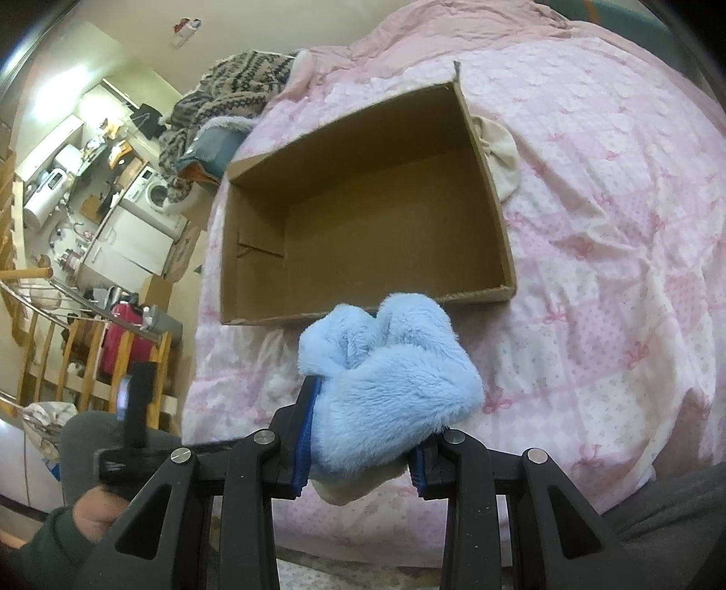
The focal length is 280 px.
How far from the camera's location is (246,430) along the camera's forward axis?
0.307 metres

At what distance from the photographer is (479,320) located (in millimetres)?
234

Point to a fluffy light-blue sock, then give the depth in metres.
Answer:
[389, 381], 0.086 metres

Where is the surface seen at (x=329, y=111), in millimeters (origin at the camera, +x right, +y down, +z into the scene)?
(-83, -542, 598)

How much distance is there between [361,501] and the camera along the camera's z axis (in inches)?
7.68

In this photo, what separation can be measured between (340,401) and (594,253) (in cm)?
26.8

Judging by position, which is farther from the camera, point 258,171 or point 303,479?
point 258,171

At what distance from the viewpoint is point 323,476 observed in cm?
8.2

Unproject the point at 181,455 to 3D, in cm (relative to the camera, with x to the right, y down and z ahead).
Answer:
(-5.4, 4.2, 6.3)

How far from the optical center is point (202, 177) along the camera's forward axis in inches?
20.78

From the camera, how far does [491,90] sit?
0.358m

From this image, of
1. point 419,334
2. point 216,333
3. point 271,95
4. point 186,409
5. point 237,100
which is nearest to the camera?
point 419,334

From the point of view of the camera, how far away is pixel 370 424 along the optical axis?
0.260ft

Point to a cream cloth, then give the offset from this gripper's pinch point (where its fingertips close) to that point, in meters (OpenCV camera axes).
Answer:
(498, 159), offset (0.168, -0.226, 0.144)

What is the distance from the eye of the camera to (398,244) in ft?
0.958

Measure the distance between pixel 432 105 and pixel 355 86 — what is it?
2.341ft

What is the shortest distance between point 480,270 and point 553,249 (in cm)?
8.5

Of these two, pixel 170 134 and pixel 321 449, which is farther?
pixel 170 134

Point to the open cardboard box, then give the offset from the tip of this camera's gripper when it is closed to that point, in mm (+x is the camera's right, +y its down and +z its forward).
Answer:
(370,249), offset (10, -109, 179)

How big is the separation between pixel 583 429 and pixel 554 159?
30.9 cm
